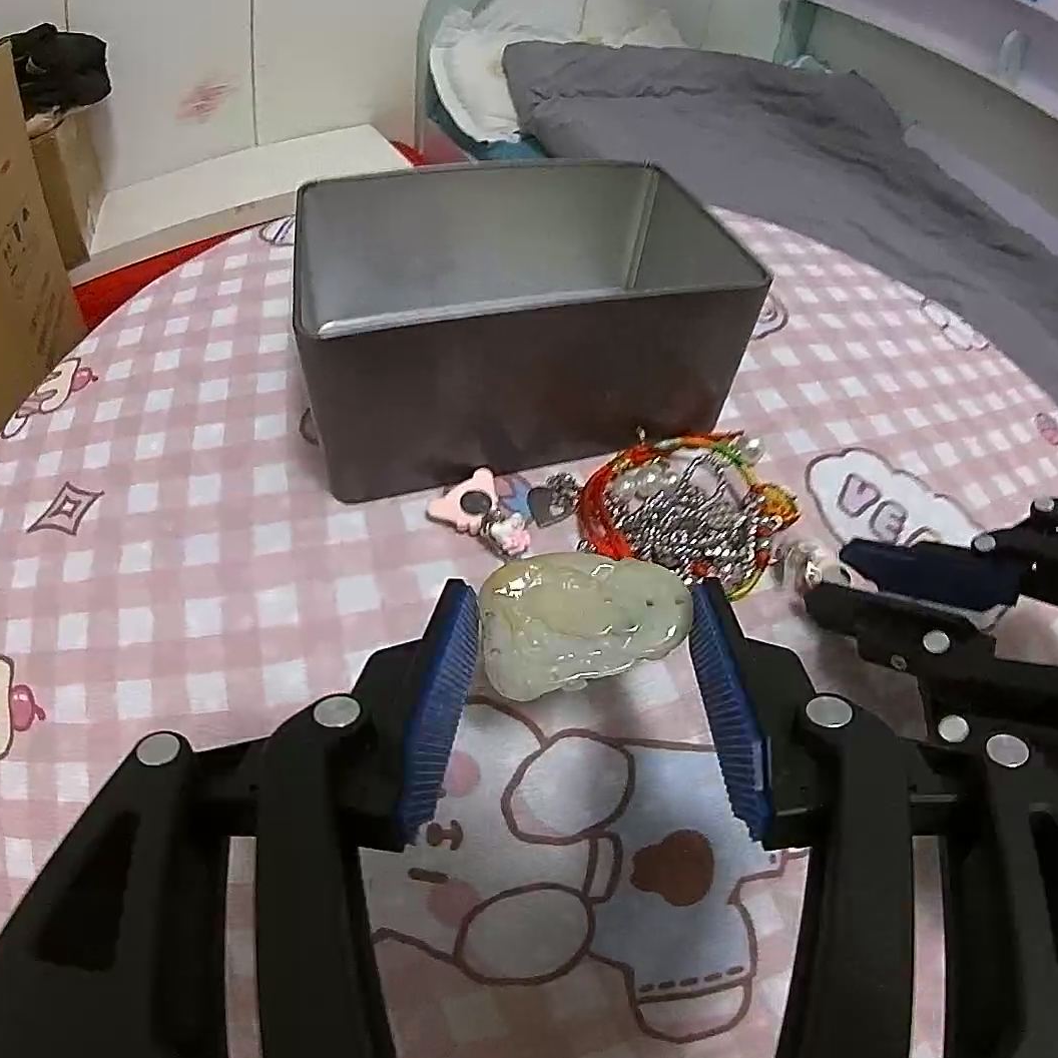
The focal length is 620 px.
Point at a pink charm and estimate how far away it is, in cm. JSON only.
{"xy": [460, 507], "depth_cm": 18.5}
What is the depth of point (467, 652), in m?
0.108
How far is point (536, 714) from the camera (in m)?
0.150
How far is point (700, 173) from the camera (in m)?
0.911
